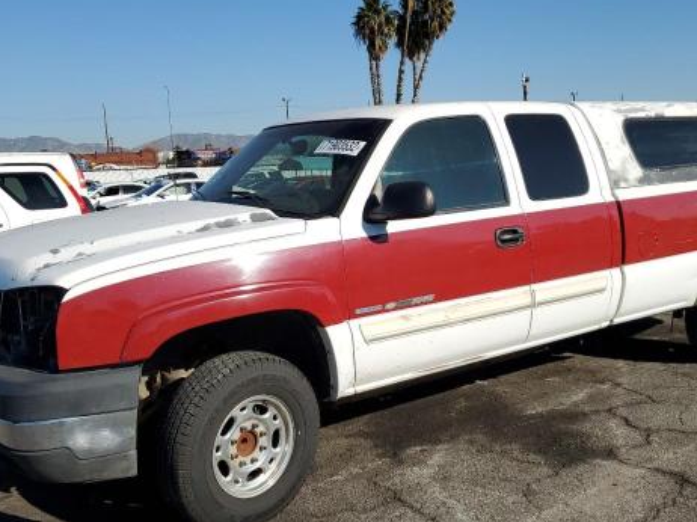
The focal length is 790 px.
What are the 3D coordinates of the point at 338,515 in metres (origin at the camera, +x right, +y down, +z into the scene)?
(-0.05, 1.23, 3.75)

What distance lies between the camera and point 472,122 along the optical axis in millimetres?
4636

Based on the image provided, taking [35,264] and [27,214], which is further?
[27,214]

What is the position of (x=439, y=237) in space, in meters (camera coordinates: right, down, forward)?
(0.49, -0.13, 4.23)

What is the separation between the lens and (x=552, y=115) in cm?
506

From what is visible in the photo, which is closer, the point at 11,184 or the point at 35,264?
the point at 35,264

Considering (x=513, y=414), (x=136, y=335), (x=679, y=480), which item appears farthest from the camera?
(x=513, y=414)

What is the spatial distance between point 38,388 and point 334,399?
1466 mm

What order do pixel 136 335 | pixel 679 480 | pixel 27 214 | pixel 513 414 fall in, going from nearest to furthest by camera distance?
pixel 136 335, pixel 679 480, pixel 513 414, pixel 27 214

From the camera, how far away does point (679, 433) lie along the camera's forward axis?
4660 mm

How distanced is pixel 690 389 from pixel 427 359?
2350mm

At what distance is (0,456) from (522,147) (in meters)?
3.29

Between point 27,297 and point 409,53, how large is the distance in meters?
45.5

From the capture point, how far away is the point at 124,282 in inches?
129

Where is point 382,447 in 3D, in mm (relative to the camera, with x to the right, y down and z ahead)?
(201, 1101, 4612)

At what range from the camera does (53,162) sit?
10212 mm

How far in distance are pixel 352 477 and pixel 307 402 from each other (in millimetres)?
716

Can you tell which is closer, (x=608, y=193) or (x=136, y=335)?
(x=136, y=335)

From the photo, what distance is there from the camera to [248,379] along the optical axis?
350cm

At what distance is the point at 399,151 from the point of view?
4274 mm

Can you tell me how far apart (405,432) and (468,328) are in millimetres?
877

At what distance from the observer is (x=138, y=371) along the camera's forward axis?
3287 mm

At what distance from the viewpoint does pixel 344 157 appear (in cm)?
426
